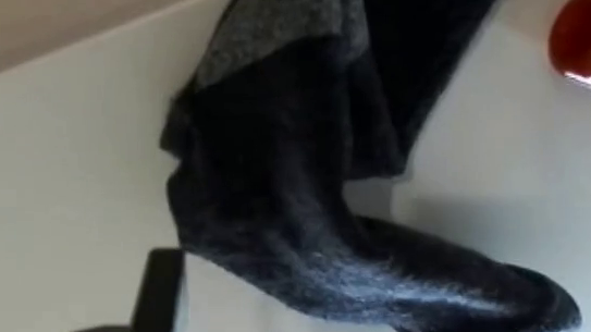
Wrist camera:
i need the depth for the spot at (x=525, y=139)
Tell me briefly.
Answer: Close to 10.9 in.
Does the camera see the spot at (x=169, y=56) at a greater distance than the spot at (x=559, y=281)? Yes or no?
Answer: No
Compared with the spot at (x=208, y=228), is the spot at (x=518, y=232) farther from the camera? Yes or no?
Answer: Yes
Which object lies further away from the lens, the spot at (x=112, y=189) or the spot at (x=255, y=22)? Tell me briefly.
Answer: Probably the spot at (x=112, y=189).
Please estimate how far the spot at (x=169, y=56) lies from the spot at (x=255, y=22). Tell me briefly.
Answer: roughly 1.3 in
